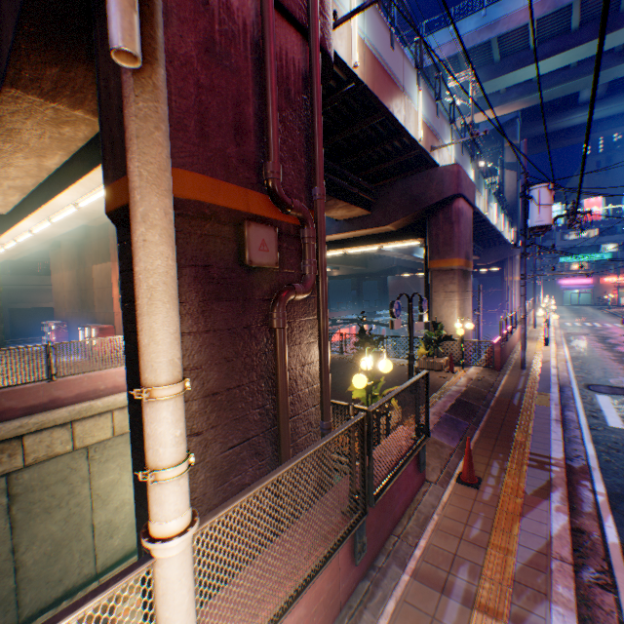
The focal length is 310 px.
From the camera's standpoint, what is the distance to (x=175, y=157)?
3.50 metres

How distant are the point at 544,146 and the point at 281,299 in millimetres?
59080

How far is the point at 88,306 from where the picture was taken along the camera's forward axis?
837 inches

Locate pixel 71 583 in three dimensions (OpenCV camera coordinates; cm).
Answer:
(-790, 893, 1026)

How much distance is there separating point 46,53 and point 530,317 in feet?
142

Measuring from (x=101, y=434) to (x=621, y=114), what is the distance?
63615 mm

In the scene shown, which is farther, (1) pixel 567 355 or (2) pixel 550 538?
(1) pixel 567 355

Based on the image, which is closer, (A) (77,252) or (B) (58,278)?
(A) (77,252)

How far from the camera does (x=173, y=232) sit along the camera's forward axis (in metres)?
1.64

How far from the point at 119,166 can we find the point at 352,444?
436 centimetres

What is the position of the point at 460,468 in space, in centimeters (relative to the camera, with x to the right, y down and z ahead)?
(303, 319, 636)

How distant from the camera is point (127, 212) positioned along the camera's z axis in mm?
3836

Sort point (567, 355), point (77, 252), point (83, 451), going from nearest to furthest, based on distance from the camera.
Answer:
point (83, 451) < point (567, 355) < point (77, 252)

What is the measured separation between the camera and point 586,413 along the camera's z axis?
30.8 feet

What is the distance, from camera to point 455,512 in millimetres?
5105

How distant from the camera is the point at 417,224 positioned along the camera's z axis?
16.3 meters

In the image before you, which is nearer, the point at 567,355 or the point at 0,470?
the point at 0,470

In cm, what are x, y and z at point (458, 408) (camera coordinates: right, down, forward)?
(431, 282, 916)

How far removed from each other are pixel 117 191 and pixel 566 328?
36325 millimetres

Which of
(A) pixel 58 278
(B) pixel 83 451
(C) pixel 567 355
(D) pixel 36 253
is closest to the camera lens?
(B) pixel 83 451

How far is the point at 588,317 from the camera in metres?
38.2

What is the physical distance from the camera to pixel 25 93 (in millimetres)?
4996

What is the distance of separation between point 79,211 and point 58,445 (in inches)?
290
